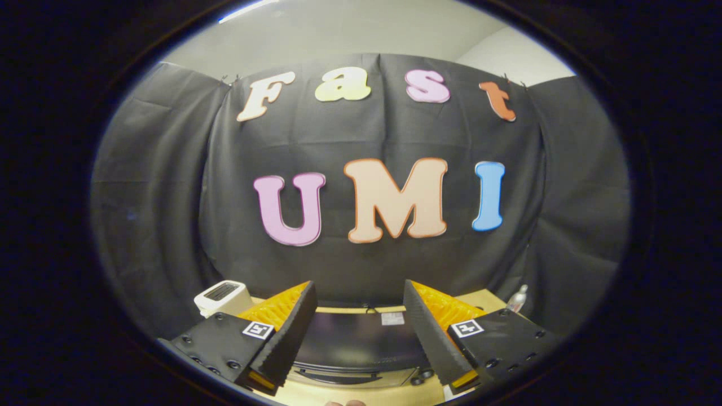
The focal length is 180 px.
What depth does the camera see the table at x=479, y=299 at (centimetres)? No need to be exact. Roughly 61 cm.
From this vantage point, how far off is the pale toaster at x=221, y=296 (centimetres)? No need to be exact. Close to 42 cm.
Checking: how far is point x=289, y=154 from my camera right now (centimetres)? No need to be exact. It's roughly 62 cm from the lens.
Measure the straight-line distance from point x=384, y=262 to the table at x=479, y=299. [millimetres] They're about 485 mm apart.
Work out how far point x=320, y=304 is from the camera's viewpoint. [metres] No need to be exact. Depth: 0.67 m.
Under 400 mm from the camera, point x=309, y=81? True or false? False.
